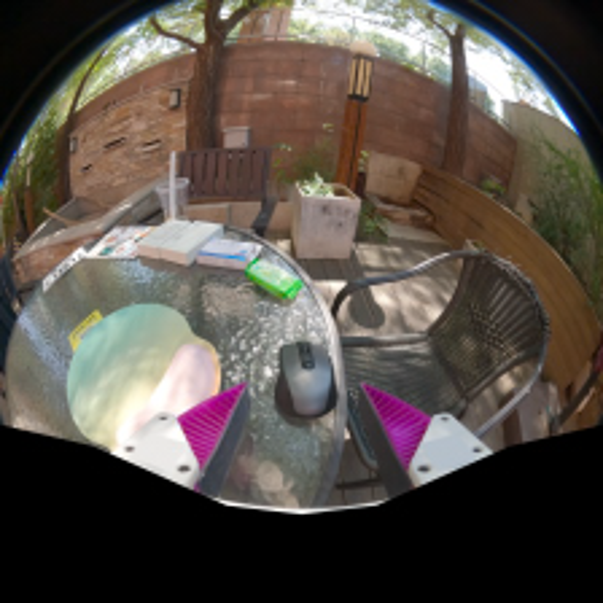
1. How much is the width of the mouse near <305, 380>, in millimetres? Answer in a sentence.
The estimated width of the mouse near <305, 380> is 54 mm.
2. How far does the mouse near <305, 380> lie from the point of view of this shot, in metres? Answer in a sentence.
In this image, the depth of the mouse near <305, 380> is roughly 0.218 m.
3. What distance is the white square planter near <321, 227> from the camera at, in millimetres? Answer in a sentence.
Seen from the camera, the white square planter near <321, 227> lies at a depth of 1616 mm.
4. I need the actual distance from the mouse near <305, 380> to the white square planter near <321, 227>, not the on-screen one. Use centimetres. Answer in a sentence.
The white square planter near <321, 227> lies at a distance from the mouse near <305, 380> of about 152.6 cm.
